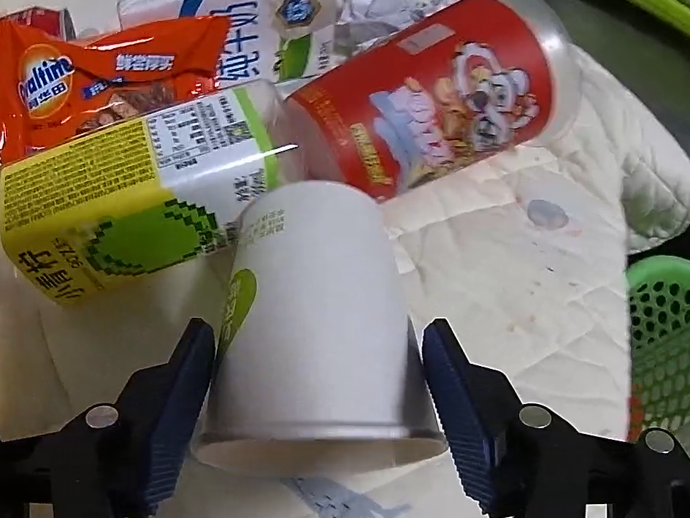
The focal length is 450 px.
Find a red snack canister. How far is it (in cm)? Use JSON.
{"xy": [432, 93], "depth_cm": 16.0}
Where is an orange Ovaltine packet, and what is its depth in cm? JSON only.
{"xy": [96, 71], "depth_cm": 15.8}
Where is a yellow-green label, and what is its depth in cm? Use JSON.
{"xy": [125, 210], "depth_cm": 13.5}
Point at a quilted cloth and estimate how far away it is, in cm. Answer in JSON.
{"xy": [498, 268], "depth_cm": 19.3}
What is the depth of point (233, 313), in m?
0.12
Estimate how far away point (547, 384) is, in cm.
16.6
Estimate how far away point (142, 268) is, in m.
0.16
